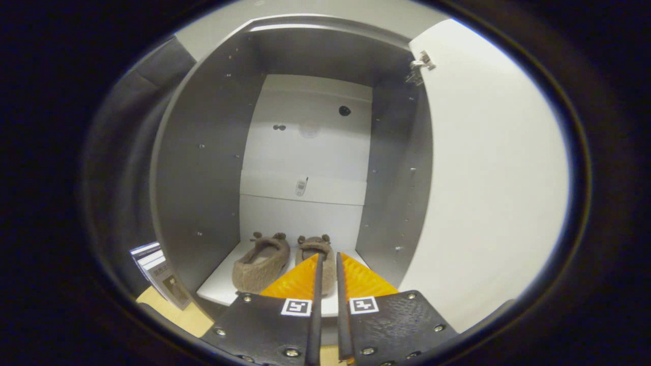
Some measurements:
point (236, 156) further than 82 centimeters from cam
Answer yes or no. no
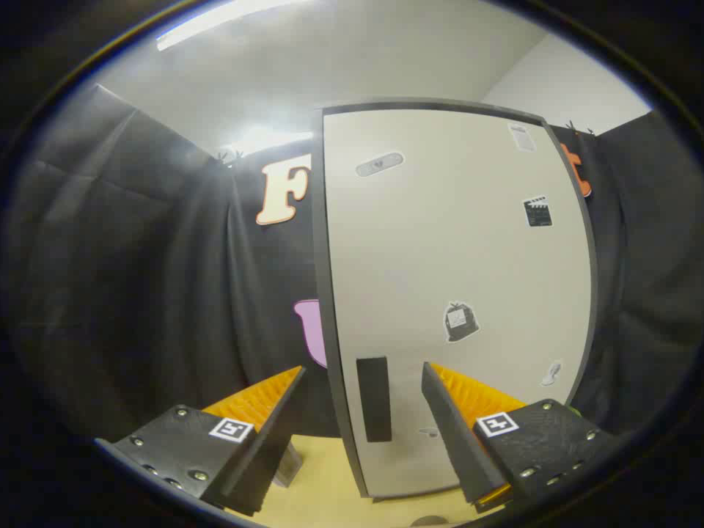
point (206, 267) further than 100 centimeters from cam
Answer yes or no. no
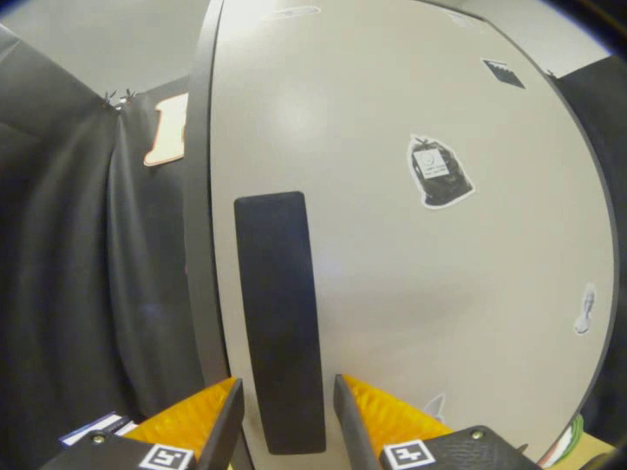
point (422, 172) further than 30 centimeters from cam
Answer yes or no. no
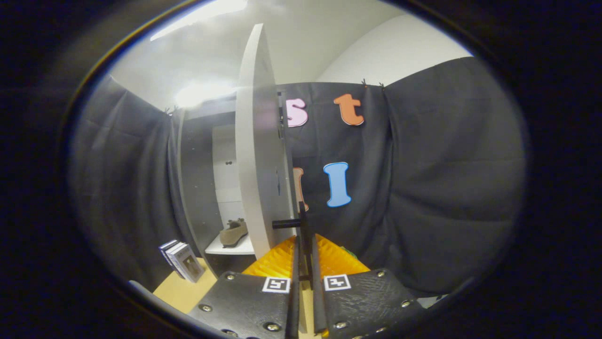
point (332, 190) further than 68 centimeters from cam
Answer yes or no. yes
